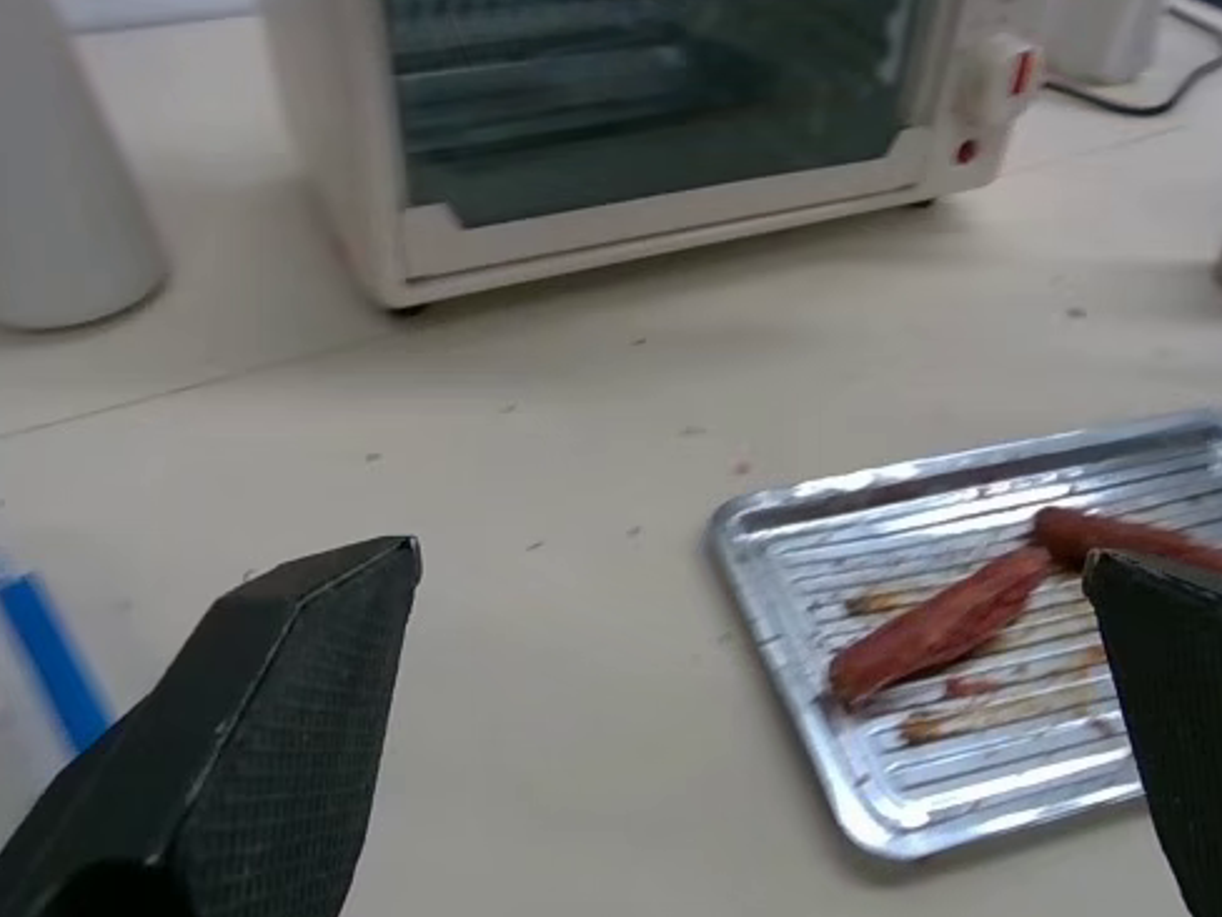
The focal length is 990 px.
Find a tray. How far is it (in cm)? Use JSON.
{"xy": [927, 775], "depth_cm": 27.5}
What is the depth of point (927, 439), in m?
0.402
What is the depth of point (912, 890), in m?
0.252
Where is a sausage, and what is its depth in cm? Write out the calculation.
Location: (940, 632)
Edges: (927, 601), (960, 657)
Span in the image = √((960 - 927)² + (657 - 601)²) = 65 px
Real span ≈ 2.0 cm
Distance from the camera = focal length · real span / span in the image = 990 · 2.0 / 65 = 30.5 cm
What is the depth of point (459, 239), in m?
0.401
